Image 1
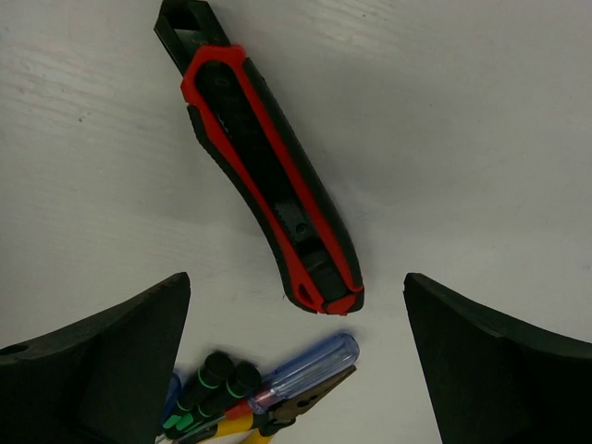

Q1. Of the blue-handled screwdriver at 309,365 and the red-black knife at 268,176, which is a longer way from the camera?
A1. the blue-handled screwdriver

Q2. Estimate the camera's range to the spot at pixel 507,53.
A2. 143 mm

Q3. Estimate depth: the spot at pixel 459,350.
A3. 97 mm

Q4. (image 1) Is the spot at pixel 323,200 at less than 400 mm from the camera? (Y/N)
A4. Y

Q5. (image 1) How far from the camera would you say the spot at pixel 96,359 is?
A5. 80 mm

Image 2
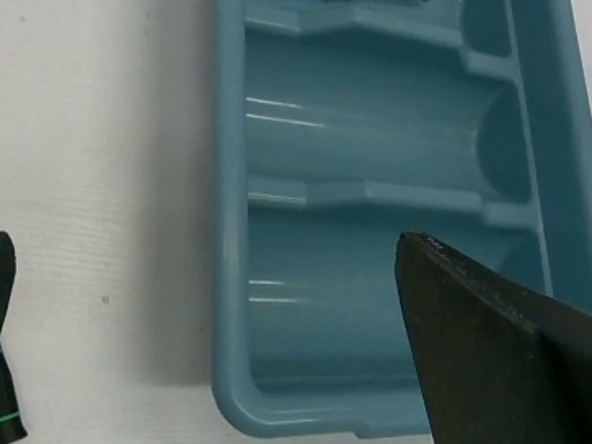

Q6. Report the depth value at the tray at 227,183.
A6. 332 mm

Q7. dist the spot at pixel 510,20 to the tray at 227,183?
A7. 318 mm

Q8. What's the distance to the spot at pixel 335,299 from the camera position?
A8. 440 mm

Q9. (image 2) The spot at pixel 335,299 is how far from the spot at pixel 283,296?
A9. 39 mm

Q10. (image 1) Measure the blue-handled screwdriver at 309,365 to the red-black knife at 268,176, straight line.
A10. 137 mm

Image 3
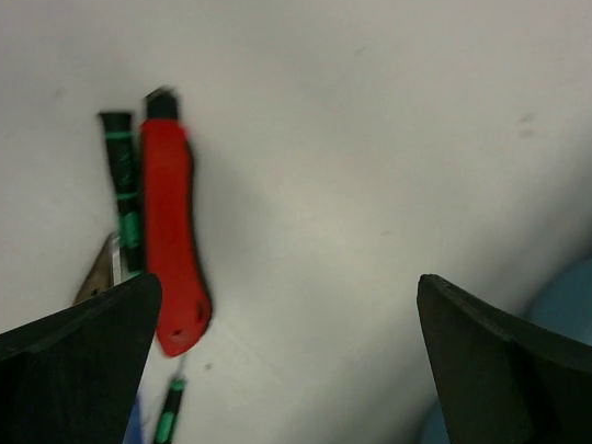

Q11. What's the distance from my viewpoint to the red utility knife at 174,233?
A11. 252 mm

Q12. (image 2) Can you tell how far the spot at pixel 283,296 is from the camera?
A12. 424 mm

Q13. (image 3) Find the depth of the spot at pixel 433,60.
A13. 293 mm

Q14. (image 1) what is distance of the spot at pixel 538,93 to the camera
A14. 154 mm

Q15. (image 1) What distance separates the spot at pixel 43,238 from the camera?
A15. 168 mm

